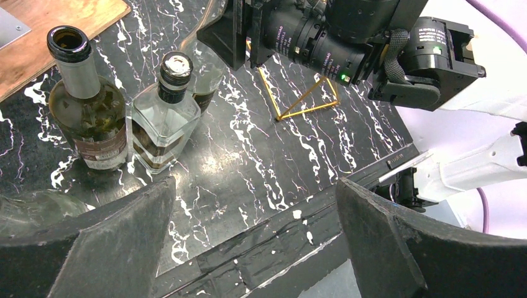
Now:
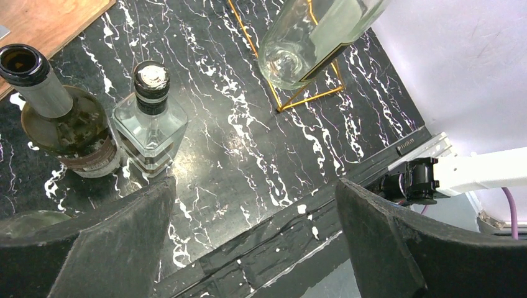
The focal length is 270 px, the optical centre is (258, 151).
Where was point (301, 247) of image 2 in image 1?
[296, 251]
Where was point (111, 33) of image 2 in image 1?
[124, 38]
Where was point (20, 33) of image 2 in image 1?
[40, 32]
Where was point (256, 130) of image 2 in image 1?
[256, 136]
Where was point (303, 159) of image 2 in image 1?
[299, 167]
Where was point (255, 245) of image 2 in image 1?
[251, 246]
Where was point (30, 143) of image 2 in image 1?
[40, 134]
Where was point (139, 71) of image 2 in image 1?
[166, 60]
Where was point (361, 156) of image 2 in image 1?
[354, 167]
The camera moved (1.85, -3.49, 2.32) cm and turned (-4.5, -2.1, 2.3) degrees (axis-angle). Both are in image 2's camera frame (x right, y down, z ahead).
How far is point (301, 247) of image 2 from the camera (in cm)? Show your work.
Same point in image 1: (296, 251)
Lens distortion: small
Corrected for the turn = (296, 251) rotated by (4.5, 2.1, -2.3) degrees = (309, 226)
Shift in y = 226 − 247 = -21 px
Pixels from centre = 226 − 151 = 75 px
Depth = (focal length × move down − pixels from centre × move ahead) / shift = (270 × (-3.49) − 75 × 2.32) / (-21) = (-942.3 − 174) / (-21) = -1116.3 / (-21) = 53.2 cm
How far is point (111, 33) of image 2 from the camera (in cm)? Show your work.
Same point in image 1: (124, 38)
Lens distortion: small
Corrected for the turn = (124, 38) rotated by (4.5, 2.1, -2.3) degrees = (127, 20)
Shift in x = 127 − 111 = 16 px
Pixels from centre = 127 − 258 = -131 px
Depth = (focal length × move right − pixels from centre × move ahead) / shift = (270 × 1.85 − (-131) × 2.32) / 16 = (499.5 − (-303.92)) / 16 = 803.42 / 16 = 50.2 cm
